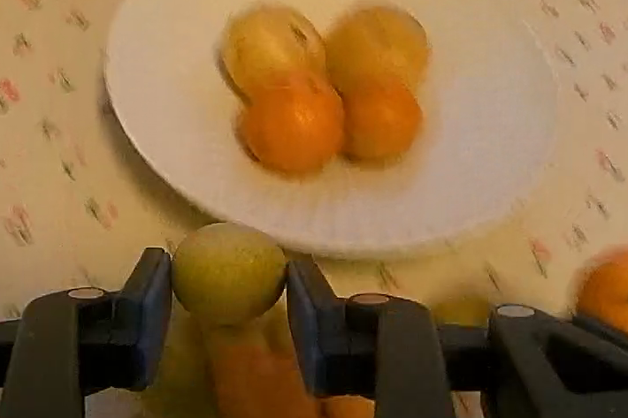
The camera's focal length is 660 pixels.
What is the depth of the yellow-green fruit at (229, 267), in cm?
15.0
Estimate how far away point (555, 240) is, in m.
0.28
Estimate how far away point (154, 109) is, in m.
0.28
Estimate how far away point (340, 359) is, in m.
0.10
